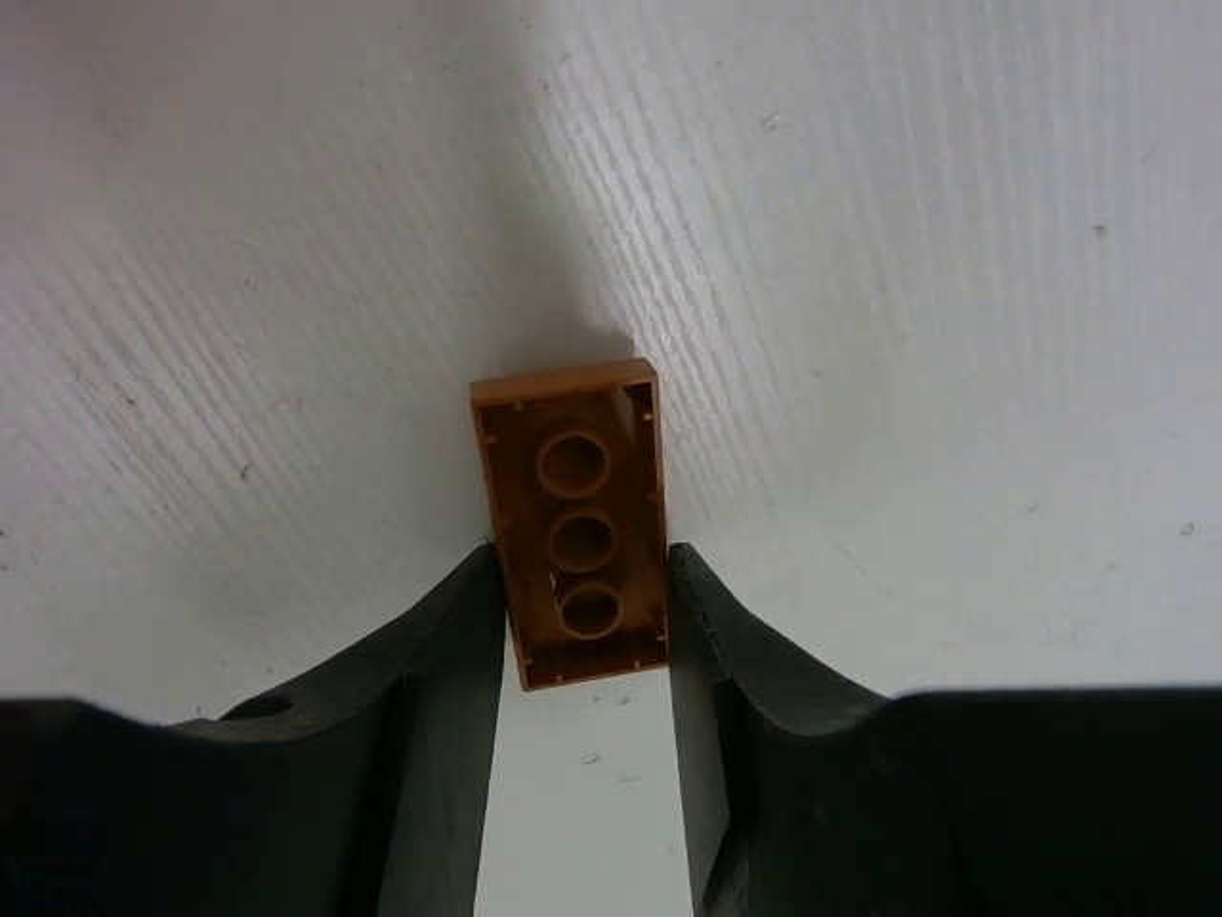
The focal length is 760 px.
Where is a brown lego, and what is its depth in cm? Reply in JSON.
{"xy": [569, 447], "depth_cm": 13.5}
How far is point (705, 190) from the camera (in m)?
0.129
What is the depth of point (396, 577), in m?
0.152
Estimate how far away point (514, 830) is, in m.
0.189
